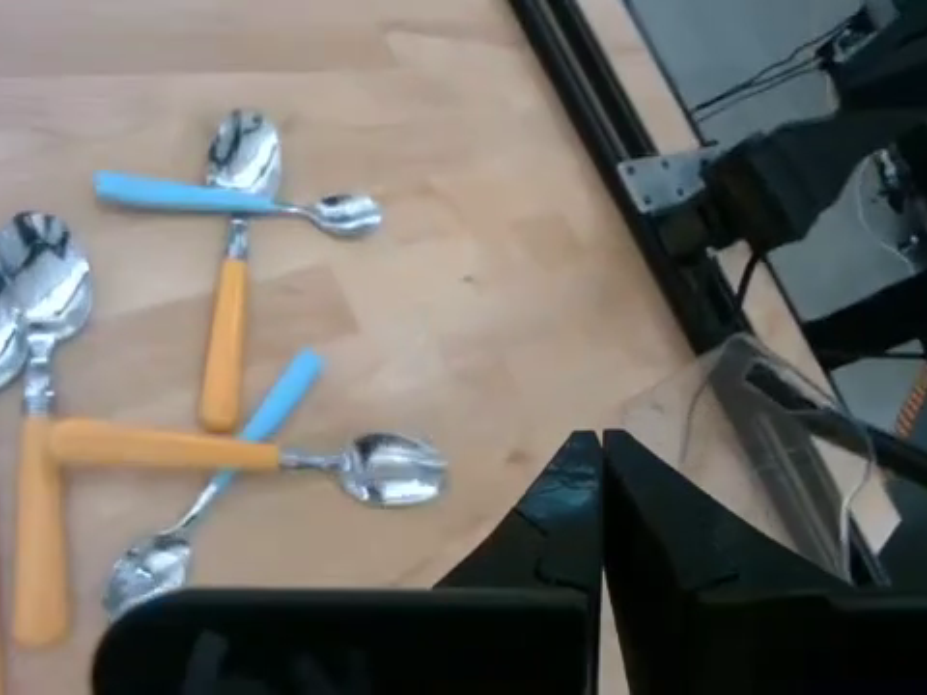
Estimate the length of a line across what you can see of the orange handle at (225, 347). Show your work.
Physical size ≈ 9.7 cm
Edges: (217, 431), (234, 260)
Size in the image = √((234 − 217)² + (431 − 260)²) = 172 px
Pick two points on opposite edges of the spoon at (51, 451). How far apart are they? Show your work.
Physical size ≈ 18.9 cm
Edges: (39, 214), (61, 640)
Size in the image = √((61 − 39)² + (640 − 214)²) = 427 px
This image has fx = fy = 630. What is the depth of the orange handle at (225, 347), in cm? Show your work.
Depth = focal length × physical size / size in the image = 630 × 9.7 / 172 = 35.5 cm
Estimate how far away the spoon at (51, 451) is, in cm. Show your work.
Depth = focal length × physical size / size in the image = 630 × 18.9 / 427 = 27.9 cm
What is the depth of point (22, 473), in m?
0.267
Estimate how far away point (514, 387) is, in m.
0.438
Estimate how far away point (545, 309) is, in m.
0.480
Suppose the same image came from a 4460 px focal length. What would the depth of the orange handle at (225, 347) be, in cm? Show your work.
Depth = focal length × physical size / size in the image = 4460 × 9.7 / 172 = 251.5 cm
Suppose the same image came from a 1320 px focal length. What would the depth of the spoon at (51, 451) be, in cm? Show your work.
Depth = focal length × physical size / size in the image = 1320 × 18.9 / 427 = 58.4 cm
